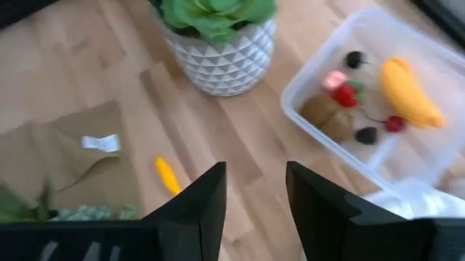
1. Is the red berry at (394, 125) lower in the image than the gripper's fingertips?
No.
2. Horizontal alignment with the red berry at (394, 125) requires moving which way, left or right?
Right.
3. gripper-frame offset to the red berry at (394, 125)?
Right 19.0 centimeters, then down 4.2 centimeters, then forward 18.5 centimeters.
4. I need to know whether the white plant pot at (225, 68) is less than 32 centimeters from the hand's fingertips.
Yes.
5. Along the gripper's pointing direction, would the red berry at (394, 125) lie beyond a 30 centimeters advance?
No.
